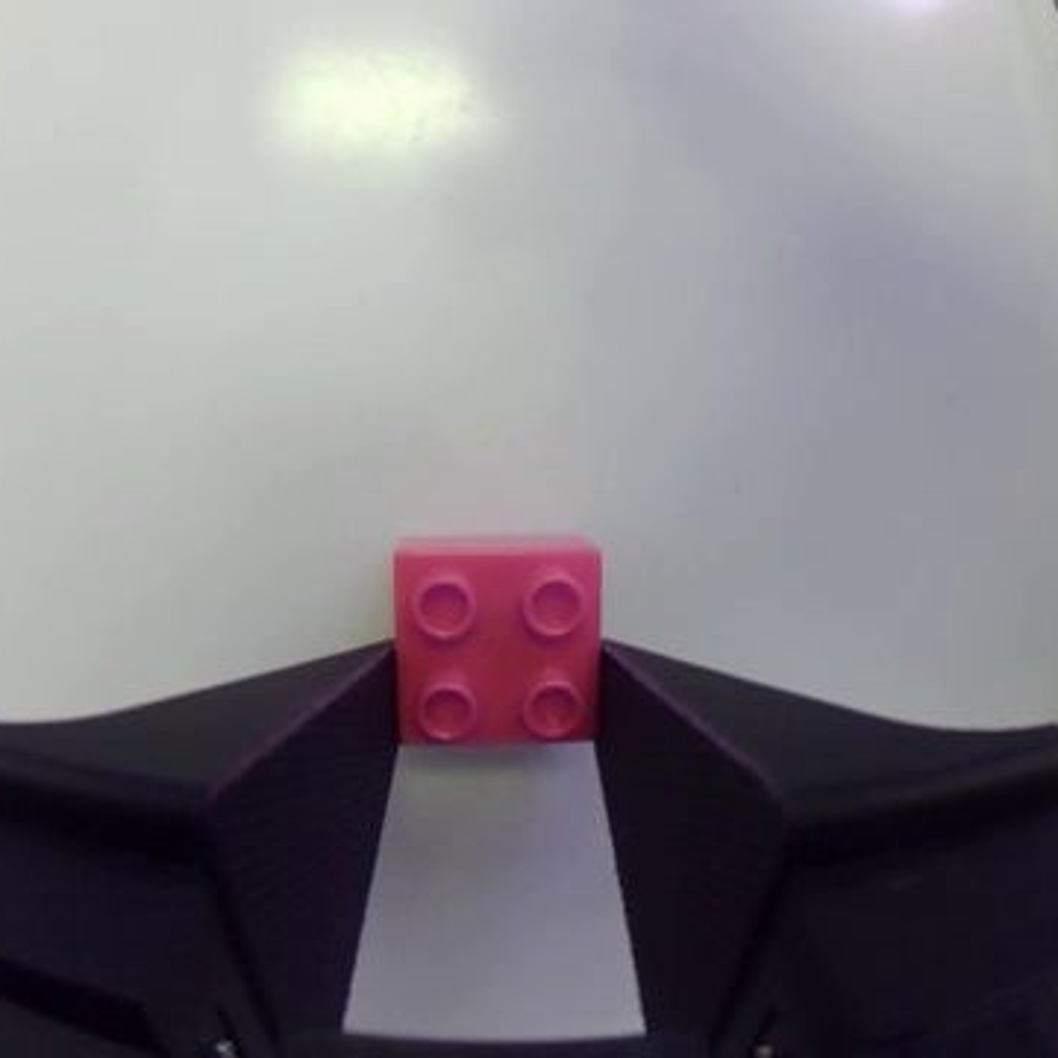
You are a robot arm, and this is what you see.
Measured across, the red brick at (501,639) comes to 0.031 m.
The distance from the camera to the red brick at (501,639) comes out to 0.098 m.
